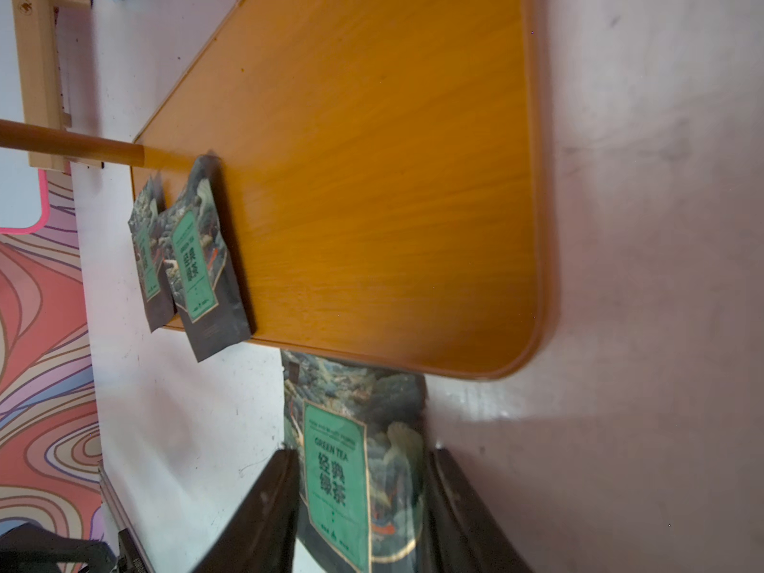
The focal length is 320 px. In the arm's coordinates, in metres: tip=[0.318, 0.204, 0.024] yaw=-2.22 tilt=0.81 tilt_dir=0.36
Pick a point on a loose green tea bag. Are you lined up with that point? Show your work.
Loose green tea bag: at (355, 461)
Spot straight below the gripper: (381, 461)
Error right in the image ≈ -0.011 m
Error up in the image ≈ -0.005 m
Image right, in the arm's axes = (cos(yaw), sin(yaw)) = (cos(-2.22), sin(-2.22)) = (-0.605, -0.797)
Image up, in the arm's axes = (-sin(yaw), cos(yaw)) = (0.797, -0.605)
Move = error right · image right + error up · image up = -0.011 · (-0.605, -0.797) + (-0.005) · (0.797, -0.605) = (0.003, 0.012) m
New position = tip + move = (0.318, 0.204) + (0.003, 0.012) = (0.321, 0.216) m
Distance to move = √(0.003² + 0.012²) = 0.012 m
Lined up (within 0.02 m)? 0.012 < 0.02, so yes
